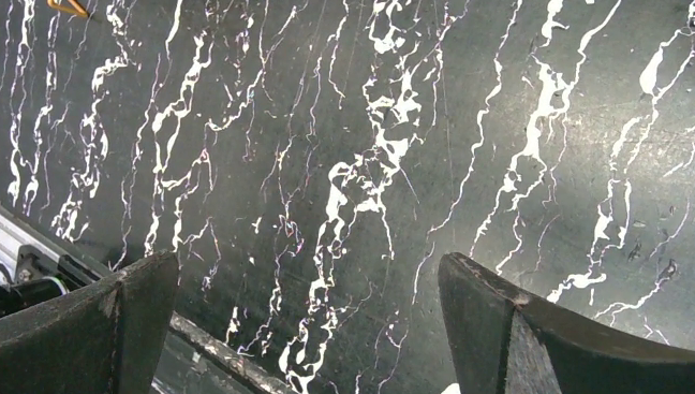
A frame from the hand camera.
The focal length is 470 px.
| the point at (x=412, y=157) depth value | 14.4 inches |
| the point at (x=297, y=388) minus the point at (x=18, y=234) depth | -7.0 inches |
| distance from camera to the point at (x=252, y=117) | 16.9 inches |
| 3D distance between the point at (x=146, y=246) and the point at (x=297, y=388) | 8.9 inches |
